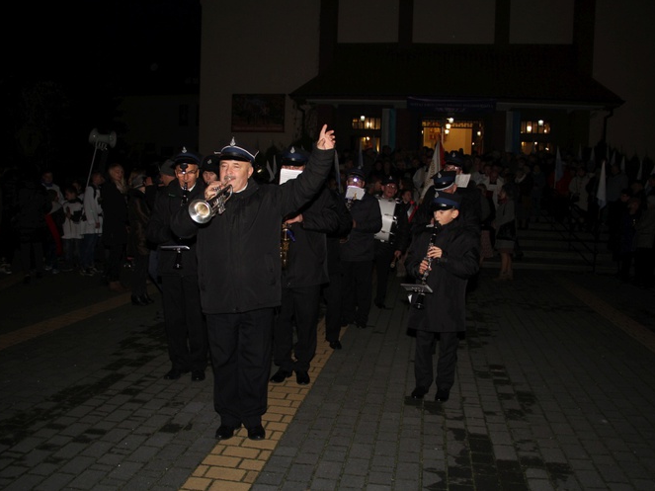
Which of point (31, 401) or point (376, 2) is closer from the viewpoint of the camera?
point (31, 401)

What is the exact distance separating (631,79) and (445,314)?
86.6 feet

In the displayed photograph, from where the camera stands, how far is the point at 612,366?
7.85 meters

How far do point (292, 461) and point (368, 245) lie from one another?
15.1 feet

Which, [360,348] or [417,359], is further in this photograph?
[360,348]

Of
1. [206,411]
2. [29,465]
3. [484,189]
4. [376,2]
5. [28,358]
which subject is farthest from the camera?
[376,2]

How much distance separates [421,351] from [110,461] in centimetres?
294

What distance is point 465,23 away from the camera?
29.8 metres

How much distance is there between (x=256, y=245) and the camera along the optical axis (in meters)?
5.15

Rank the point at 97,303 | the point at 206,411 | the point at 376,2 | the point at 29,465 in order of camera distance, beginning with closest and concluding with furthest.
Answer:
the point at 29,465
the point at 206,411
the point at 97,303
the point at 376,2

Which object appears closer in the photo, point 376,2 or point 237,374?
point 237,374

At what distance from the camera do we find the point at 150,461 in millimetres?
4959

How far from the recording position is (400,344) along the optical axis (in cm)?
860

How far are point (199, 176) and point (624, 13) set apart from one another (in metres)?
27.2

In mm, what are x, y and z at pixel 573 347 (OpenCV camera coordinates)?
(3086, 1276, 8663)

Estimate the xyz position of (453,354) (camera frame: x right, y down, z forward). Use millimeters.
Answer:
(1180, 1014, 6445)

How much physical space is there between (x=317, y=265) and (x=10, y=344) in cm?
394

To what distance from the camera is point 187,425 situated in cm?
568

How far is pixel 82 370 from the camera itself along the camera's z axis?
7.08 m

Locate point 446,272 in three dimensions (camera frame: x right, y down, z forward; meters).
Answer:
(1.10, 0.25, 6.39)

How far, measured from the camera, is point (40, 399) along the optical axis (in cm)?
619

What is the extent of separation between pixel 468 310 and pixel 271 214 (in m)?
6.37

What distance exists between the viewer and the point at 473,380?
7.20 m
